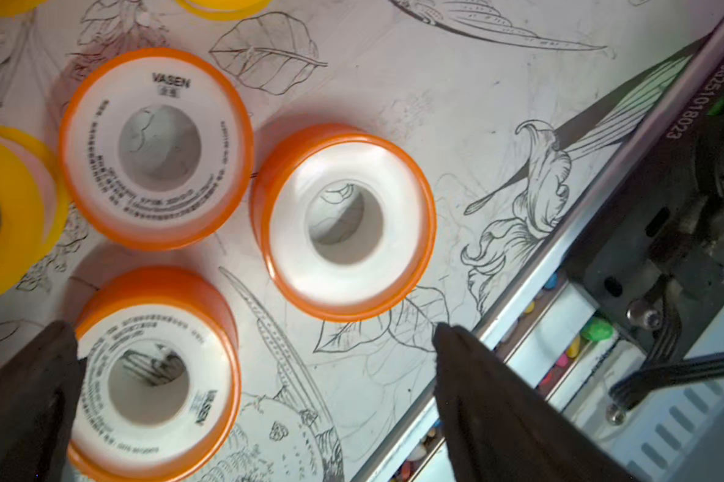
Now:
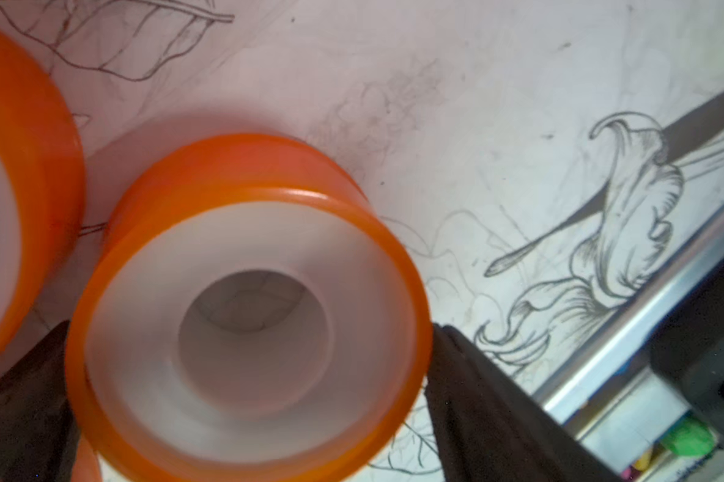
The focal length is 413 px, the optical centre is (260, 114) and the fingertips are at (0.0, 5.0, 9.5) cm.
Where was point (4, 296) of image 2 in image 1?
[227, 192]
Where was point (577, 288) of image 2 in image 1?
[518, 225]
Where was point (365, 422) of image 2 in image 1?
[404, 269]
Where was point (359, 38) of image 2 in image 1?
[391, 76]
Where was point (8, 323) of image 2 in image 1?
[227, 206]
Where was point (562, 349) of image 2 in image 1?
[513, 266]
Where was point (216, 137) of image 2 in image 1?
[319, 124]
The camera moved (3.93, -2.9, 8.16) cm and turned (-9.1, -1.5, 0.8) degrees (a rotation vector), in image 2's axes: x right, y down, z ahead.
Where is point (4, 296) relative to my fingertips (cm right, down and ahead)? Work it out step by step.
In image 1: (227, 192)
Lens distortion: small
With the camera's turn undone = (227, 192) rotated by (9.1, 1.5, -0.8) degrees = (239, 126)
Shift in x = 239 - 4 = 235 px
Pixels from centre = 239 - 260 = -21 px
Depth = (focal length * move right - pixels from centre * move ahead) / shift = (413 * 3.93 - (-21) * 8.16) / 235 = (1623.09 - (-171.36)) / 235 = 1794.45 / 235 = 7.6 cm
Right of the camera ≈ -4.7 cm
Down from the camera ≈ 3.2 cm
Offset = (right, down, depth) - fingertips = (-4.7, 3.2, 7.6) - (0.0, 5.0, 9.5) = (-4.7, -1.8, -1.9) cm
Would closing now pinch that exact spot? no
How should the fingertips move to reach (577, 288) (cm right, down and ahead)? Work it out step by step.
In image 1: (518, 225)
Lens distortion: small
With the camera's turn undone = (518, 225) rotated by (9.1, 1.5, -0.8) degrees = (527, 155)
Shift in y = 155 - 288 = -133 px
Pixels from centre = 155 - 114 = 41 px
Depth = (focal length * move down - pixels from centre * move ahead) / shift = (413 * (-2.9) - 41 * 8.16) / (-133) = (-1197.7 - 334.56) / (-133) = -1532.26 / (-133) = 11.5 cm
Right of the camera ≈ 8.9 cm
Down from the camera ≈ 4.6 cm
Offset = (right, down, depth) - fingertips = (8.9, 4.6, 11.5) - (0.0, 5.0, 9.5) = (8.9, -0.4, 2.0) cm
Would closing now pinch that exact spot? no
